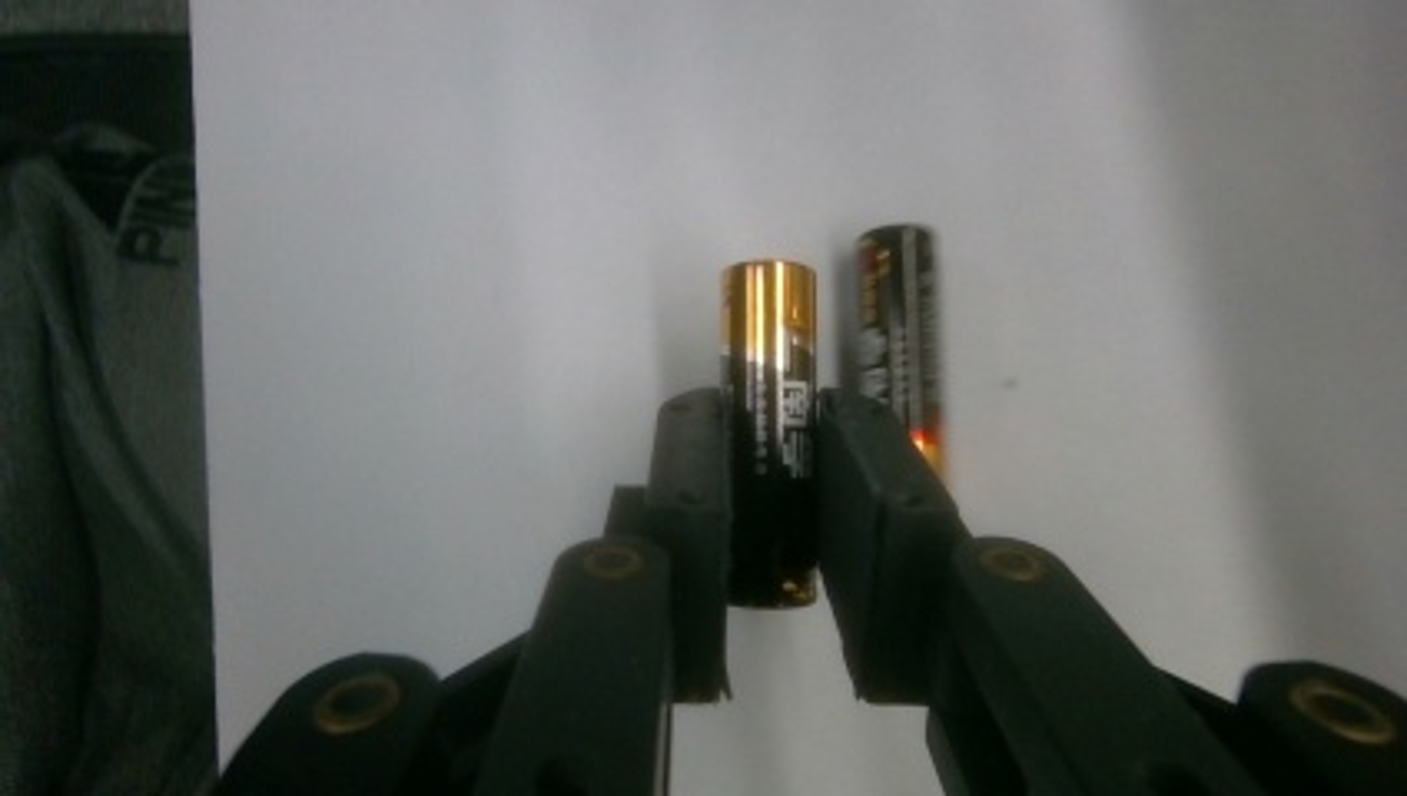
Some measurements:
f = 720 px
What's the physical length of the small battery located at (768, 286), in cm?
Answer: around 4 centimeters
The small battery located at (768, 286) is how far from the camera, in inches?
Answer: around 4 inches
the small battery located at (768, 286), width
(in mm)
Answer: around 11 millimeters
